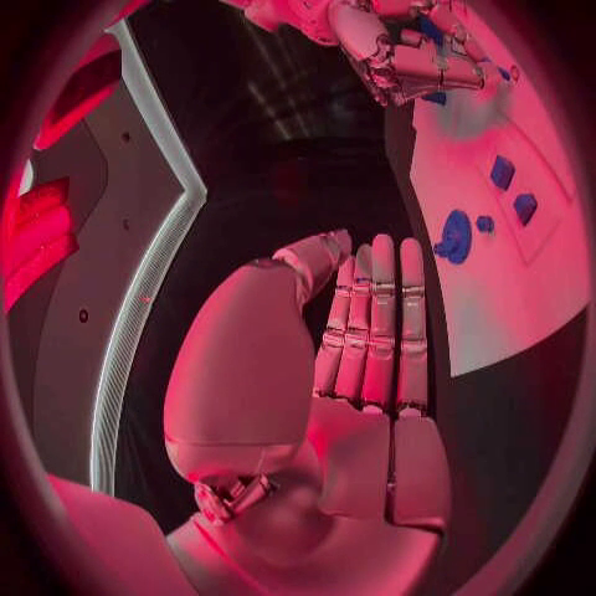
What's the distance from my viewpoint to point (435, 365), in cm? 26.1 centimetres
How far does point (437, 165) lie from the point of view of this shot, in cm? 20.6 centimetres
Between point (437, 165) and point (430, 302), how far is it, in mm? 221 millimetres
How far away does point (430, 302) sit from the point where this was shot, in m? 0.301 metres
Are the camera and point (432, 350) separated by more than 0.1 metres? Yes
